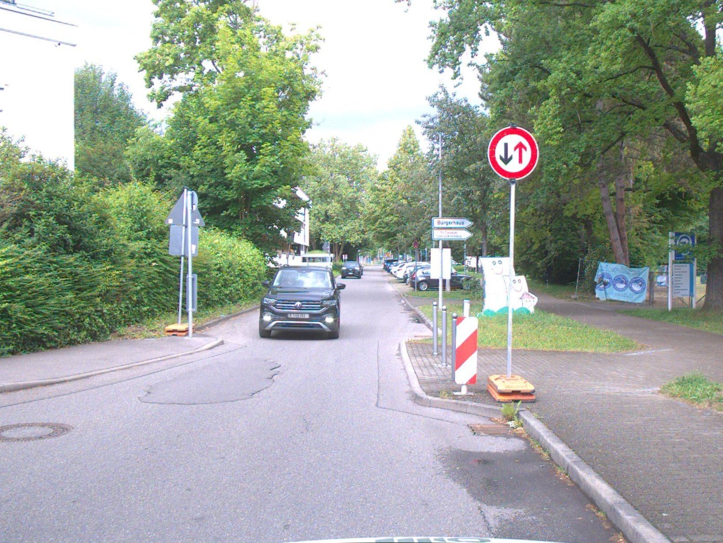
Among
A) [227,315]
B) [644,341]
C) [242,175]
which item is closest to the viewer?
[644,341]

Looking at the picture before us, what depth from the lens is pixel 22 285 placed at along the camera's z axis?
1190 cm

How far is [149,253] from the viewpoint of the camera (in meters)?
16.7

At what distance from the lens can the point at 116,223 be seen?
14.5 metres

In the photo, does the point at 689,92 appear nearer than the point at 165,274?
Yes

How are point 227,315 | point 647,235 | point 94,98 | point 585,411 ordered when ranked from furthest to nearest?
point 647,235 > point 94,98 > point 227,315 > point 585,411

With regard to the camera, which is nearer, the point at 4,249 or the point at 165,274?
the point at 4,249

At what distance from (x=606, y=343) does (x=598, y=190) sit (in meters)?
24.7

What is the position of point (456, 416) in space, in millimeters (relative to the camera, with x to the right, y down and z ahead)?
(1028, 1496, 7904)

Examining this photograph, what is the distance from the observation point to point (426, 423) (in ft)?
24.2

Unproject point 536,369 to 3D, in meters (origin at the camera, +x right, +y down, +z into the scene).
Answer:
(2.72, 1.45, 11.22)

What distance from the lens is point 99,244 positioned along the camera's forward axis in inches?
554

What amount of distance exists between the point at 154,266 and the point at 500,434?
11427 millimetres

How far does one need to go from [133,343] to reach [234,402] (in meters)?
6.36

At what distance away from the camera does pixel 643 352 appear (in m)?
14.6

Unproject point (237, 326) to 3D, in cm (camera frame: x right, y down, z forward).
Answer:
(-323, 137, 1914)

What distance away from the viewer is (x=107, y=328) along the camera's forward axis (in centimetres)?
1461

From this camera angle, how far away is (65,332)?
13219 millimetres

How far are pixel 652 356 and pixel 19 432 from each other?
11326 millimetres

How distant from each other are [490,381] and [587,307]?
21.9 meters

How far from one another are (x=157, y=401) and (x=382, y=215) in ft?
184

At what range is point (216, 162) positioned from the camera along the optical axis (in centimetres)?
3076

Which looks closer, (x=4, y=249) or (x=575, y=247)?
(x=4, y=249)
